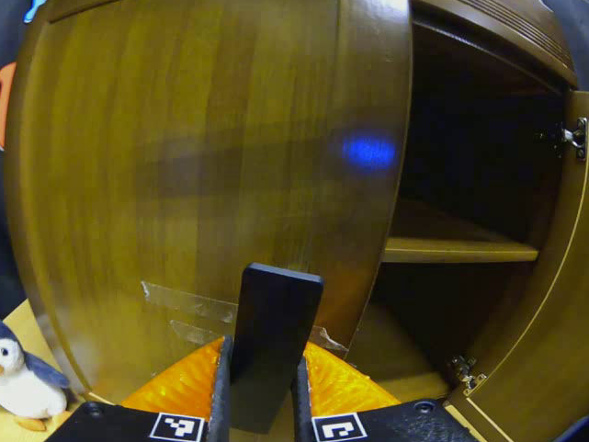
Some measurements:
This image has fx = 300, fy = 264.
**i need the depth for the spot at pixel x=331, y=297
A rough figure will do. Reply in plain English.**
The depth is 15 centimeters.

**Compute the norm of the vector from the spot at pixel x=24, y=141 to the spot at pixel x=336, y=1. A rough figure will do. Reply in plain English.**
The distance is about 21 centimeters.

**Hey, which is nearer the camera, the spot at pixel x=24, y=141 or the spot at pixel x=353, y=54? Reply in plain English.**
The closer one is the spot at pixel x=353, y=54.

